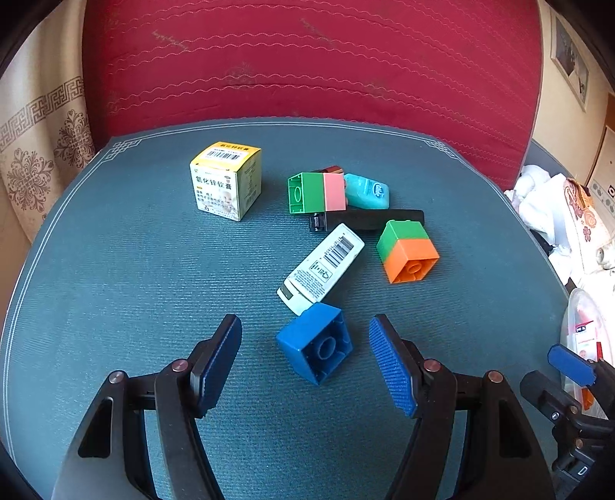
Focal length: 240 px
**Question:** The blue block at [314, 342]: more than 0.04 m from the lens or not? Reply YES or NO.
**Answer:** YES

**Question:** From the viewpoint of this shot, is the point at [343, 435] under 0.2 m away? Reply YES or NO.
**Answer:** YES

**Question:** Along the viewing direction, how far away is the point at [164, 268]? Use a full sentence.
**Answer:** The photo places the point at [164, 268] at a depth of 0.158 m.

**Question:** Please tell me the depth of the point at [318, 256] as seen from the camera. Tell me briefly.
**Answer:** The camera depth at the point at [318, 256] is 0.146 m.

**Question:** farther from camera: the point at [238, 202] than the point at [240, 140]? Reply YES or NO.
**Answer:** NO

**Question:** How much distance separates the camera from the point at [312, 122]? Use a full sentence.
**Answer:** The z-distance from the camera to the point at [312, 122] is 0.396 m.

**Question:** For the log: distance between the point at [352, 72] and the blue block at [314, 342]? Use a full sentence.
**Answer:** A string stretched from the point at [352, 72] to the blue block at [314, 342] would measure 0.556 m.

